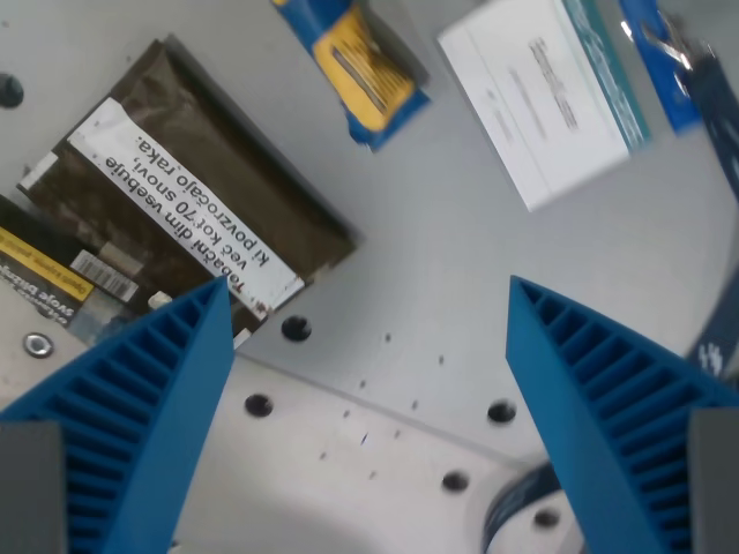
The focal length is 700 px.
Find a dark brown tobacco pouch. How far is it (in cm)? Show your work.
Position in the image: (196, 219)
Edges: (88, 114), (276, 308)
Size in pixels = sqrt((276 - 88)**2 + (308 - 114)**2) = 270 px
Physical size ~ 14.3 cm
Depth = focal length * physical size / size in pixels = 700 * 14.3 / 270 = 37.1 cm
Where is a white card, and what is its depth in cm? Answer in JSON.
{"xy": [549, 97], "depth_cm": 35.9}
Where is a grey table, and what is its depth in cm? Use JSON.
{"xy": [462, 289], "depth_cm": 40.5}
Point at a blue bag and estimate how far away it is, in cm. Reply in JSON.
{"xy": [358, 72], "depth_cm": 32.4}
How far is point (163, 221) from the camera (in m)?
0.38
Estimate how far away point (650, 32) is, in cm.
34.3
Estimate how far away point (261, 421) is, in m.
0.45
